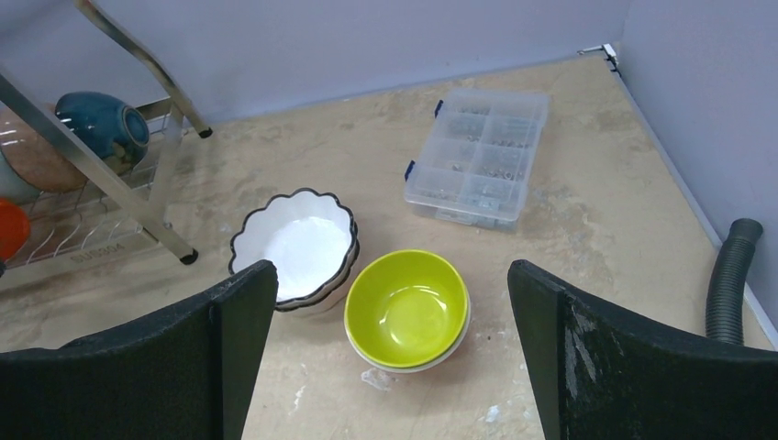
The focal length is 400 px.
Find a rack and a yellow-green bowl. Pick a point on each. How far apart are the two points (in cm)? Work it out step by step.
Rack: at (95, 224), depth: about 60.2 cm
Yellow-green bowl: at (406, 302), depth: about 40.7 cm
Gap in the image plane: about 47.7 cm
Depth gap = 60.2 - 40.7 = 19.5 cm
Straight-line distance = sqrt(gap in the image plane^2 + depth gap^2) = sqrt(47.7^2 + 19.5^2) = 51.5 cm
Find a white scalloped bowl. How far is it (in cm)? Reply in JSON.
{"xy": [298, 233], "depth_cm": 47.4}
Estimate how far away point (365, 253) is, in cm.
47.9
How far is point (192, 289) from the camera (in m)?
0.497
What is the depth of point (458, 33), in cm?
61.7
